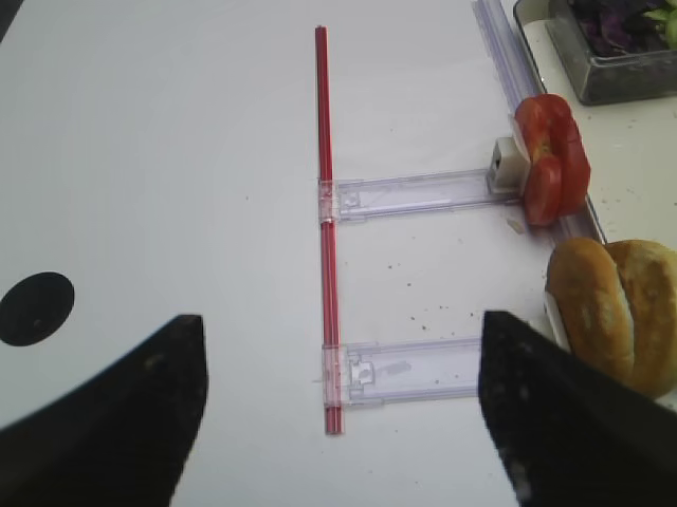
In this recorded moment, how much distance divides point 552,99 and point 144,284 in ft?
1.05

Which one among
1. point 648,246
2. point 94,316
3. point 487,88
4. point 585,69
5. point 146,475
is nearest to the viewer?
point 146,475

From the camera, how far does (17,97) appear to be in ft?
1.74

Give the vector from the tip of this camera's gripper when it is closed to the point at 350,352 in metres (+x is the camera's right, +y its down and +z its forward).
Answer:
(0.006, 0.053, 0.221)

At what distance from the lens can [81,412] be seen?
76mm

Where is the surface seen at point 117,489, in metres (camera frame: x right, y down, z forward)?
(-0.033, 0.038, 0.077)

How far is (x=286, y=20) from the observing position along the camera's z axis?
551 mm

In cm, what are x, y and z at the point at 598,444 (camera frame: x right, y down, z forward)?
(3.5, 2.9, 7.0)

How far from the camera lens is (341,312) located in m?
0.36

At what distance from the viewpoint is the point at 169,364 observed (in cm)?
9.8

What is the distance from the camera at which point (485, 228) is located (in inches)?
15.07

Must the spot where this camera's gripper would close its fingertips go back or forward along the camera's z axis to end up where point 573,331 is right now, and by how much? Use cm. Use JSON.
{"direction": "forward", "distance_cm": 15.8}

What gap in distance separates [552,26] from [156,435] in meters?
0.50

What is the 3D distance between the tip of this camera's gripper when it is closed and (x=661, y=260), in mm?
218

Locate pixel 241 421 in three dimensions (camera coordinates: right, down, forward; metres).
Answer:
(-0.061, 0.121, 0.325)

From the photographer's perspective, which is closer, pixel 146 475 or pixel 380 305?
pixel 146 475

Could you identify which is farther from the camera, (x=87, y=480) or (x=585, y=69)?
(x=585, y=69)

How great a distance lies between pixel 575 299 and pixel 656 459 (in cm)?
23.2

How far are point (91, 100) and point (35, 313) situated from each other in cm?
22.8

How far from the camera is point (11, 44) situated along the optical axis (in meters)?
0.58

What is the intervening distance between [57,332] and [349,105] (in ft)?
0.98

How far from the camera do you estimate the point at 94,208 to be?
17.17 inches

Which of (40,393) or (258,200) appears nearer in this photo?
(40,393)

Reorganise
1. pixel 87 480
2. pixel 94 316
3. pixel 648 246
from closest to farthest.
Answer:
pixel 87 480 → pixel 648 246 → pixel 94 316

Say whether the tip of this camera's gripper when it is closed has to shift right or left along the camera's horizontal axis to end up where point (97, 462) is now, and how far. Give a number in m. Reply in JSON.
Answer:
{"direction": "left", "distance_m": 0.034}

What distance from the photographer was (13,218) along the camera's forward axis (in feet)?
1.45

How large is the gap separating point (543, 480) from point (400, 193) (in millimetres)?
328
